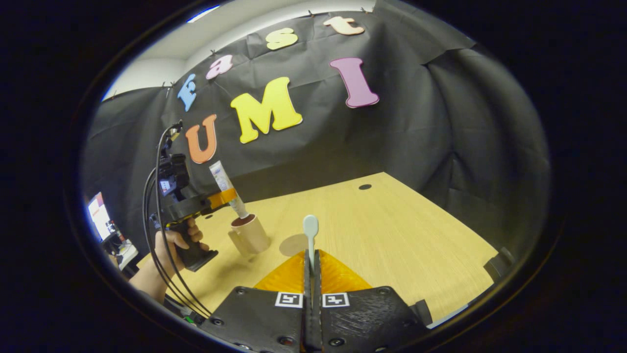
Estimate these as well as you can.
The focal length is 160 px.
what depth is the surface at x=200, y=136 at
Measure in inches. Leave out the unit.
30.9
At what distance from the camera does the surface at x=382, y=106 appear, in inches? Leave out the unit.
23.6
Between the surface at x=283, y=63 and the surface at x=209, y=114, which is at greater depth?
surface at x=209, y=114
what is distance of the surface at x=238, y=122 to the camera
Measure in inches. Leave out the unit.
29.9
How far into the scene is the surface at x=343, y=227, counting from the camera, in inches? Leave out the unit.
14.9
